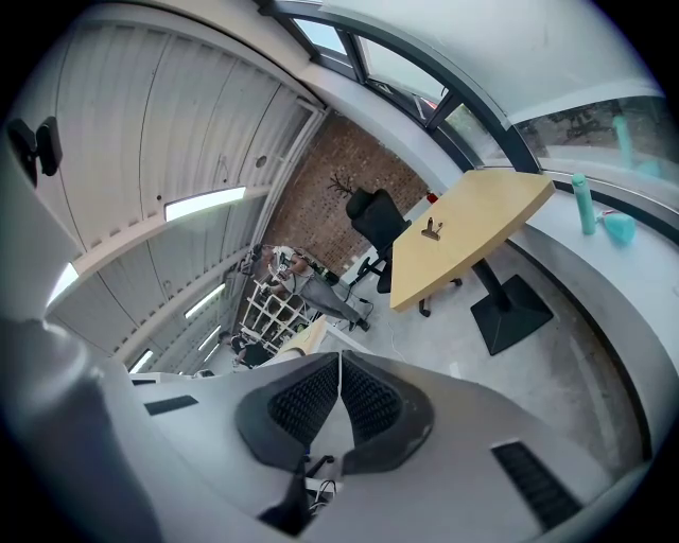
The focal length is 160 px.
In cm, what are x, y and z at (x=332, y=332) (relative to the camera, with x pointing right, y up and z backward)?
(-5.9, -46.2, -120.1)

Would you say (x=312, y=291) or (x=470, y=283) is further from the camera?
(x=312, y=291)

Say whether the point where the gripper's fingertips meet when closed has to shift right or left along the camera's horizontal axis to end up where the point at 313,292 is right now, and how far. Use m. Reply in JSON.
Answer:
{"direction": "left", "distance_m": 0.355}

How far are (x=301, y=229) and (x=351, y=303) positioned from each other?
6.505 feet

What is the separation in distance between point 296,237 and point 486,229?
3.693 m

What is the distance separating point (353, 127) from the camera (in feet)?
7.321

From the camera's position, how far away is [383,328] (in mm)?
1756

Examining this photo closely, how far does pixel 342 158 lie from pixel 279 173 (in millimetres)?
1167

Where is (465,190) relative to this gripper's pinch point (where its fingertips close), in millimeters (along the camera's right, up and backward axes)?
(574, 428, -468)

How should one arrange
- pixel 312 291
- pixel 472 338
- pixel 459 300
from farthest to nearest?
1. pixel 312 291
2. pixel 459 300
3. pixel 472 338

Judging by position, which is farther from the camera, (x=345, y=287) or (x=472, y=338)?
(x=345, y=287)

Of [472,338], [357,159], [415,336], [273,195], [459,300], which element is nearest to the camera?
[472,338]

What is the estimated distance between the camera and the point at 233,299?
522.1 centimetres

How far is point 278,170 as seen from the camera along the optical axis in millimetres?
2993

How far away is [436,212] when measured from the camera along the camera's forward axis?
71.7 cm

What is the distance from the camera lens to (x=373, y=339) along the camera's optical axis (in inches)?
69.36

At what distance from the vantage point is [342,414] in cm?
134.0

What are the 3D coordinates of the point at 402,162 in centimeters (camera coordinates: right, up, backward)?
(107.0, 189.3, -234.7)

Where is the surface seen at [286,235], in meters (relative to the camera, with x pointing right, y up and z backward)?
(-1.285, 0.890, -3.719)

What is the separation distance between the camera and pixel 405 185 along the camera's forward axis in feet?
8.309

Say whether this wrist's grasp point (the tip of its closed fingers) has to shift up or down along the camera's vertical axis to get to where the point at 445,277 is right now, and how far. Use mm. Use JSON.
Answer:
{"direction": "up", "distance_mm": 40}

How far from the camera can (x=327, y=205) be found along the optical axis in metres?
3.107

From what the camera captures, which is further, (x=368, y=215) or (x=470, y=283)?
(x=368, y=215)

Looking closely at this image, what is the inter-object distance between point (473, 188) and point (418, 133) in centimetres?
134.5

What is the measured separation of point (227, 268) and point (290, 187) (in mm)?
2569

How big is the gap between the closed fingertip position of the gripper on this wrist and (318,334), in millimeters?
1024

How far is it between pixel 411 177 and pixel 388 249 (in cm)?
194.1
